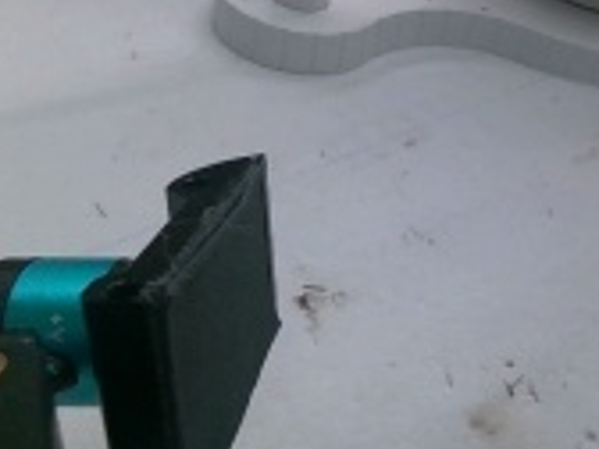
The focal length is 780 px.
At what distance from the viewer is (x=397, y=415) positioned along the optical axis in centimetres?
17.2

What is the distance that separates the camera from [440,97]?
265 mm

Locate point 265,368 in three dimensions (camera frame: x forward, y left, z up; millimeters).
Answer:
(177, 7, -32)

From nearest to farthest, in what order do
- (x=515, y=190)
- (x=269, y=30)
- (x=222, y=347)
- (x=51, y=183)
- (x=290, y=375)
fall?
(x=222, y=347), (x=290, y=375), (x=51, y=183), (x=515, y=190), (x=269, y=30)

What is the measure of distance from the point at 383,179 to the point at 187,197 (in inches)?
5.44

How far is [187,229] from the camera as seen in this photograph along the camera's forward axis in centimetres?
8.8

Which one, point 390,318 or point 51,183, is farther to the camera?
point 51,183

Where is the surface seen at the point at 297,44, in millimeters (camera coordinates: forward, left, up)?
(258, 0, 59)

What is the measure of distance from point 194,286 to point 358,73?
19.8 cm

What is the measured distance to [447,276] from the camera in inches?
8.06

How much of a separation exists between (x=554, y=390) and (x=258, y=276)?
0.110m

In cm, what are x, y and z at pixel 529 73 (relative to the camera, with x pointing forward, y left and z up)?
(28.6, -8.8, 5.8)

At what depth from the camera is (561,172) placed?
244 mm

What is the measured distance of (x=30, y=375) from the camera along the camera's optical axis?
0.072m

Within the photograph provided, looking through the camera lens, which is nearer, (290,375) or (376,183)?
(290,375)

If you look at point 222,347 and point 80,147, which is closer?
point 222,347

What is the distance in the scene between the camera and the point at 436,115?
0.258 m

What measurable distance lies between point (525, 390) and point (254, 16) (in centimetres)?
15.2

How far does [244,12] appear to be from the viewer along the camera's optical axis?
26.0 centimetres

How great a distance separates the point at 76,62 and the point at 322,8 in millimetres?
82

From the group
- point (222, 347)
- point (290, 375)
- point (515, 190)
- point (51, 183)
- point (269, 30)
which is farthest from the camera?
point (269, 30)

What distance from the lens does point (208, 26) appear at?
277 mm

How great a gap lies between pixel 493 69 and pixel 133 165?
5.53 inches
